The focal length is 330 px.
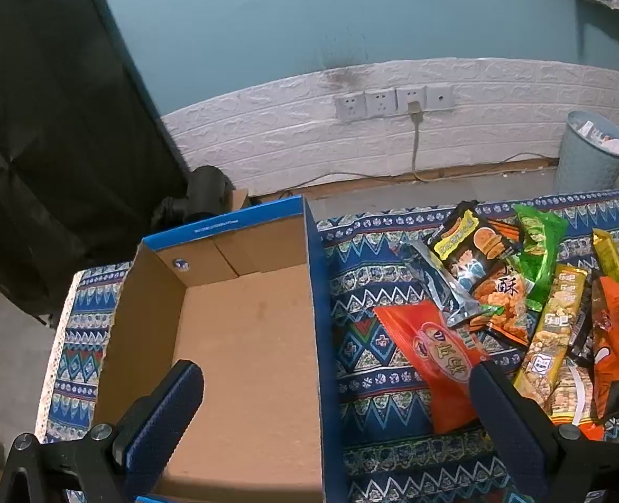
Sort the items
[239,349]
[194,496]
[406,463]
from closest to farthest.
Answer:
1. [406,463]
2. [194,496]
3. [239,349]

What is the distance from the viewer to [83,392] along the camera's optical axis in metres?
0.388

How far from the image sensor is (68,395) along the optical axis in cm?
38.3

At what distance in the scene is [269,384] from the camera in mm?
337

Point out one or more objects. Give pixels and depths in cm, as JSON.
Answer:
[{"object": "patterned blue cloth", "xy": [389, 441], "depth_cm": 25.4}, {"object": "pale blue bin", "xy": [593, 151], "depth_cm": 59.3}, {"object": "red packet", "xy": [434, 362], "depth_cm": 26.7}, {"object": "open cardboard box", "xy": [241, 367], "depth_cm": 35.7}]

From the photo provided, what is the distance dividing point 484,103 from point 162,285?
3.070 feet

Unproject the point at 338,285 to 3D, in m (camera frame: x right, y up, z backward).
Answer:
(0.034, -0.041, -0.389)

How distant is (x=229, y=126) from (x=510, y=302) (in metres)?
0.851

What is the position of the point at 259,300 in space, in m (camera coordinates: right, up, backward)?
(-0.065, -0.063, -0.413)

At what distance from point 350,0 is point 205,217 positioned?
67.3cm

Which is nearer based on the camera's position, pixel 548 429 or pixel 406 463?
pixel 548 429

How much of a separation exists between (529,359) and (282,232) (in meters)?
0.305

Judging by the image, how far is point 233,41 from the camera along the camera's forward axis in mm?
686

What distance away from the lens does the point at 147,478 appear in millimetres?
63

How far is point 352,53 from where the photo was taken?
28.16 inches

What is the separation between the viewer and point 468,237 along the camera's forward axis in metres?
0.319

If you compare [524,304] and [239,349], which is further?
[239,349]

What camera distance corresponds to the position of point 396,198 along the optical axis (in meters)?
0.979
